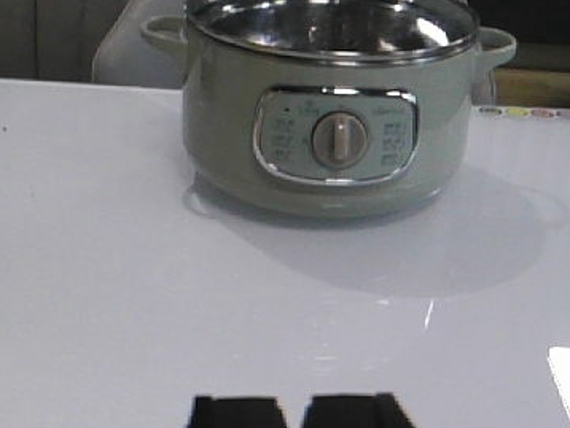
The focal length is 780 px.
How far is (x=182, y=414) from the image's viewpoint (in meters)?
0.433

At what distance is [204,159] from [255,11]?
0.421ft

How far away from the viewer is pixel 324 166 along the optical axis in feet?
1.863

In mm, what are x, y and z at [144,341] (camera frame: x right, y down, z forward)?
(-88, 80, 488)

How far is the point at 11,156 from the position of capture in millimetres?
708

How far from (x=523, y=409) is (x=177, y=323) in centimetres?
21.8

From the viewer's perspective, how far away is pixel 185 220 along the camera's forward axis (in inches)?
24.62

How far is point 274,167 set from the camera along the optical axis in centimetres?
57.6

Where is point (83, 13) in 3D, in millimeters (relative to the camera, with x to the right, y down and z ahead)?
(-358, -356, 1416)

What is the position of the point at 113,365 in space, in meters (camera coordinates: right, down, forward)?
(-0.103, 0.091, 0.467)

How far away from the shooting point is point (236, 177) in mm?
605

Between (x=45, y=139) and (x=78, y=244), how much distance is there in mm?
196

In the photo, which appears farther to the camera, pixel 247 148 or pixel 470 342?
pixel 247 148

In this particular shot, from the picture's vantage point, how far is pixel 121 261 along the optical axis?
0.568m

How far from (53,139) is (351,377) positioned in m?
0.418

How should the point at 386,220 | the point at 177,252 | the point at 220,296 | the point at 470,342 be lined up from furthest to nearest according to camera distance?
the point at 386,220 → the point at 177,252 → the point at 220,296 → the point at 470,342

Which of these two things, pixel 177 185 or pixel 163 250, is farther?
pixel 177 185

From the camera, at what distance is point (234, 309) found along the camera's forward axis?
521 millimetres

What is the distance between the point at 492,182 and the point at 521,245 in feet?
0.365

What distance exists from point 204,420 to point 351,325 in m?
0.408

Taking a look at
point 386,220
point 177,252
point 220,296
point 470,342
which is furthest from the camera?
point 386,220

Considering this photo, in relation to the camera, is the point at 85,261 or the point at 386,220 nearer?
the point at 85,261

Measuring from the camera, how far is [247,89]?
22.41 inches
